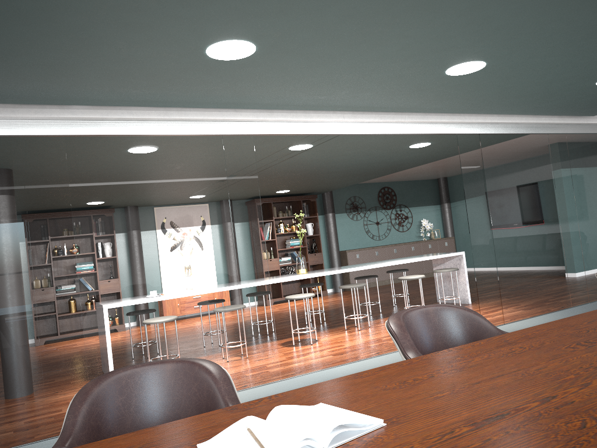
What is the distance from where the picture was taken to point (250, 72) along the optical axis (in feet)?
9.50

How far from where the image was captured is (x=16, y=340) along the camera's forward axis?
2.97 meters

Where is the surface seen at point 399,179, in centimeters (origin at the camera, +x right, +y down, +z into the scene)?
(226, -98, 1153)

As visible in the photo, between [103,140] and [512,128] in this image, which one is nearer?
[103,140]

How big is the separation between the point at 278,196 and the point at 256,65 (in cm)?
739

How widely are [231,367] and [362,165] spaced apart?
425 cm

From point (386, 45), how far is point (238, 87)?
93 cm

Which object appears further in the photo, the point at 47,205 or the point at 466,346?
the point at 47,205

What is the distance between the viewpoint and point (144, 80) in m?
2.84

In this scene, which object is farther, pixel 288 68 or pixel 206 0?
pixel 288 68

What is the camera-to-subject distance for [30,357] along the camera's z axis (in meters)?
3.00

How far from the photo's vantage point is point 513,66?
11.0 feet

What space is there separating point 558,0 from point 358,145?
127 inches

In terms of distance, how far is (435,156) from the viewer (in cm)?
714

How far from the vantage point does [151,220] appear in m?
3.39

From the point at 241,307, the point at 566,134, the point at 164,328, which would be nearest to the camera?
the point at 164,328

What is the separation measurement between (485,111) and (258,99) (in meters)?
2.30

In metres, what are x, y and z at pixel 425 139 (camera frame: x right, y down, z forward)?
(1.40, -0.93, 5.68)

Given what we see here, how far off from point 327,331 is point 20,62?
4461 millimetres

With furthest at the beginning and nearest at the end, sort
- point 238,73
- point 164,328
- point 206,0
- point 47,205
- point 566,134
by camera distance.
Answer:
point 566,134 > point 164,328 > point 47,205 > point 238,73 > point 206,0

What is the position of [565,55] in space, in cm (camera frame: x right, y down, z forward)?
(169, -107, 328)

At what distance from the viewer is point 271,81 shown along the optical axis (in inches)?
122

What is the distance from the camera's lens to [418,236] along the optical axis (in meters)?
11.9
